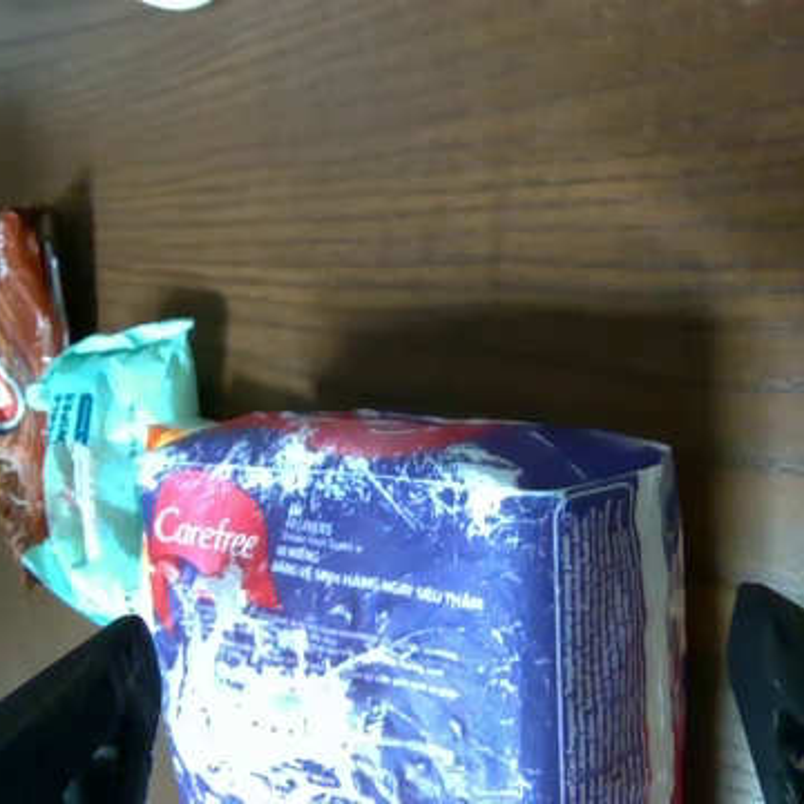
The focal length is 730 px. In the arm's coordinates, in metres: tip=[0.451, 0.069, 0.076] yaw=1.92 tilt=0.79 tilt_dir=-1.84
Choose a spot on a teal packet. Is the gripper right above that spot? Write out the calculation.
Teal packet: pixel (112, 389)
Going straight down, the gripper lands at: (547, 607)
Error right in the image ≈ -0.183 m
Error up in the image ≈ 0.036 m
Image right, in the arm's axes = (cos(yaw), sin(yaw)) = (cos(1.92), sin(1.92)) = (-0.342, 0.940)
Image up, in the arm's axes = (-sin(yaw), cos(yaw)) = (-0.940, -0.342)
Move = error right · image right + error up · image up = -0.183 · (-0.342, 0.940) + 0.036 · (-0.940, -0.342) = (0.029, -0.184) m
Target = tip + move = (0.451, 0.069) + (0.029, -0.184) = (0.480, -0.115) m
Length of the move = √(0.029² + (-0.184)²) = 0.186 m
Lined up (within 0.02 m)? 0.186 ≥ 0.02, so no
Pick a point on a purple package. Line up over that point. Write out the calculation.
Purple package: pixel (416, 613)
Going straight down, the gripper lands at: (547, 607)
Error right in the image ≈ -0.024 m
Error up in the image ≈ -0.005 m
Image right, in the arm's axes = (cos(yaw), sin(yaw)) = (cos(1.92), sin(1.92)) = (-0.342, 0.940)
Image up, in the arm's axes = (-sin(yaw), cos(yaw)) = (-0.940, -0.342)
Move = error right · image right + error up · image up = -0.024 · (-0.342, 0.940) + (-0.005) · (-0.940, -0.342) = (0.013, -0.021) m
Target = tip + move = (0.451, 0.069) + (0.013, -0.021) = (0.464, 0.048) m
Length of the move = √(0.013² + (-0.021)²) = 0.025 m
Lined up before moving (within 0.02 m)? 0.025 ≥ 0.02, so no
